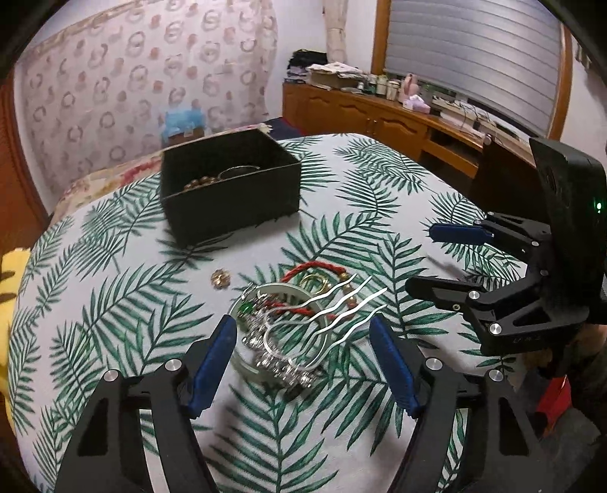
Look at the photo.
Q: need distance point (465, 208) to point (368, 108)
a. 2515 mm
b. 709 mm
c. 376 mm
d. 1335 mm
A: d.
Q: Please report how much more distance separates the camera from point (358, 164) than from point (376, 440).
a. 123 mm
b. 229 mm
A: b.
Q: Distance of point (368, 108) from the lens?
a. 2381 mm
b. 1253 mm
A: b.
